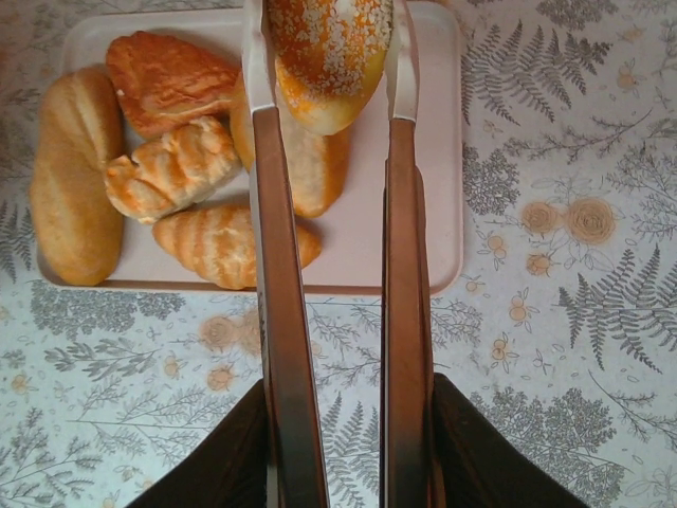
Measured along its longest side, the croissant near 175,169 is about 4.2 in.
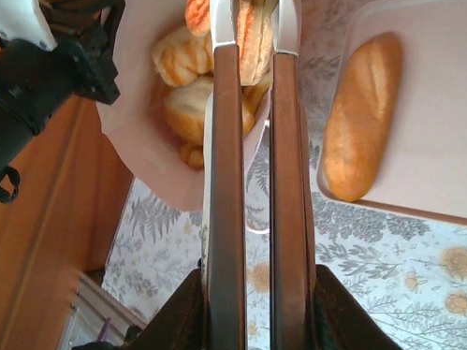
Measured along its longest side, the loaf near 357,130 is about 8.1 in.
